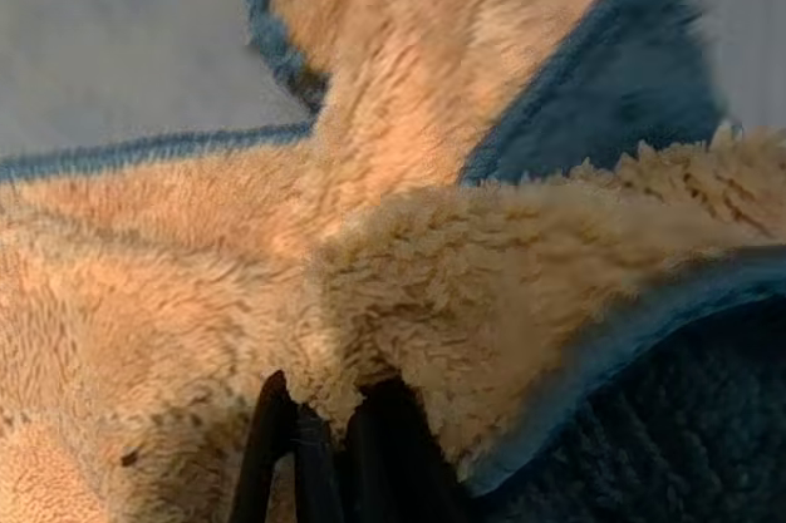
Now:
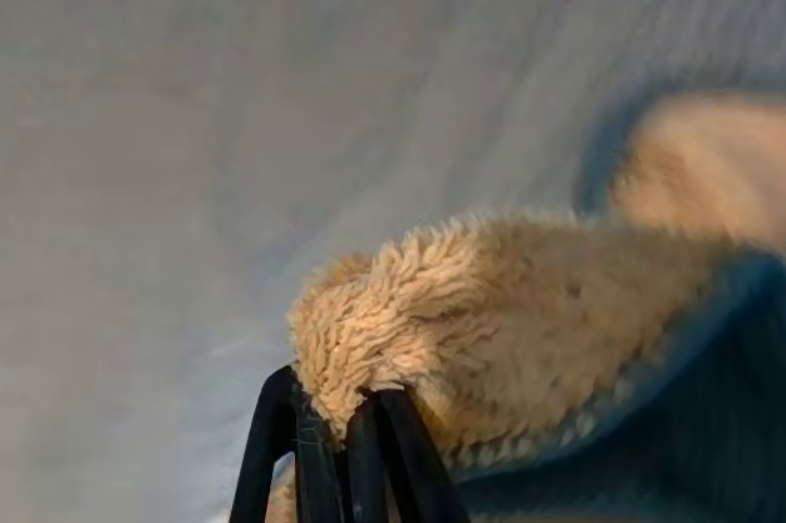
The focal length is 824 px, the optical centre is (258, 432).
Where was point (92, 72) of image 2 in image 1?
out of view
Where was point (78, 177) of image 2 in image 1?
out of view
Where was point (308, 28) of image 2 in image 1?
out of view
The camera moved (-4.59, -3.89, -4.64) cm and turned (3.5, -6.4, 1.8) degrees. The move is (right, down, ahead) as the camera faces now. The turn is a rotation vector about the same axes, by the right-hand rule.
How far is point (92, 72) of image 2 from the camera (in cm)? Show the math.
Same point in image 1: out of view, so can't triangulate
Estimated depth ≈ 21.3 cm
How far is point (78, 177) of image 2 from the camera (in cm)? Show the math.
Same point in image 1: out of view, so can't triangulate
Estimated depth ≈ 21.6 cm
